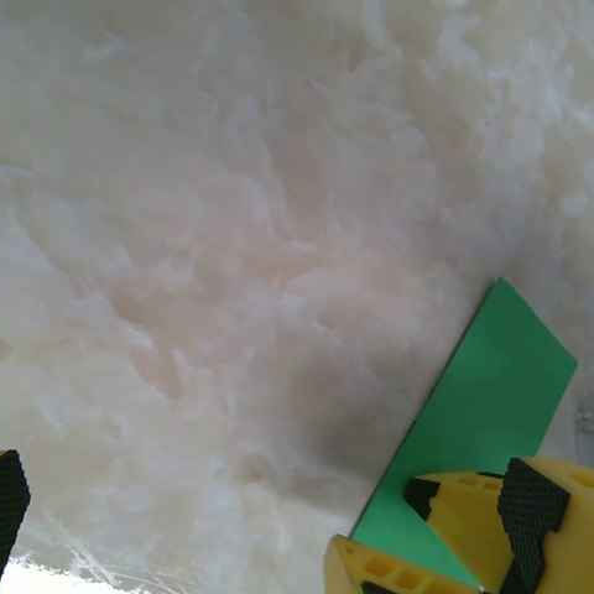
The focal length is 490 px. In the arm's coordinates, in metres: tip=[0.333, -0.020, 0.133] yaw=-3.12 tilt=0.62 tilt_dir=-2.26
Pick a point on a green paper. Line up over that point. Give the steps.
Green paper: pixel (488, 411)
Where the gripper would land: (140, 384)
Gap right in the picture: about 0.198 m
Gap up in the picture: about -0.028 m
Picture right, in the arm's axes = (cos(yaw), sin(yaw)) = (cos(-3.12), sin(-3.12)) = (-1.000, -0.022)
Picture up, in the arm's axes = (-sin(yaw), cos(yaw)) = (0.022, -1.000)
Move = gap right * picture right + gap up * picture up = 0.198 * (-1.000, -0.022) + (-0.028) * (0.022, -1.000) = (-0.199, 0.024) m
Goal = tip + move = (0.333, -0.020) + (-0.199, 0.024) = (0.134, 0.004) m
Distance to move = sqrt((-0.199)^2 + 0.024^2) = 0.200 m
Lined up already (within 0.02 m)? 0.200 >= 0.02, so no
